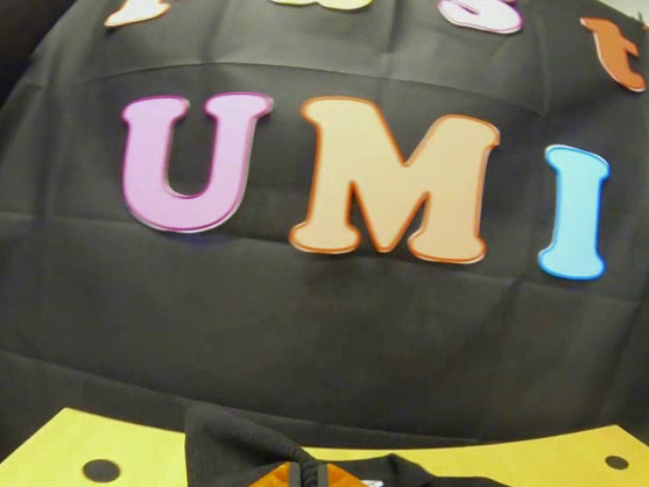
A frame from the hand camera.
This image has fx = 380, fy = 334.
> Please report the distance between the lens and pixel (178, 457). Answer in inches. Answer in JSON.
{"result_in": 14.7}
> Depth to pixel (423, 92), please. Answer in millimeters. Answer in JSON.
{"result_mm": 576}
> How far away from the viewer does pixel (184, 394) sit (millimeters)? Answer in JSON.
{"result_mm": 565}
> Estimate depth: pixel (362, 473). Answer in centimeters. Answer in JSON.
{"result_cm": 38.8}
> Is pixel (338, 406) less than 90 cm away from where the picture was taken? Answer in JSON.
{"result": true}
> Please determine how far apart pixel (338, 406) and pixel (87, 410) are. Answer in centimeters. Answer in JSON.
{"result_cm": 50.8}
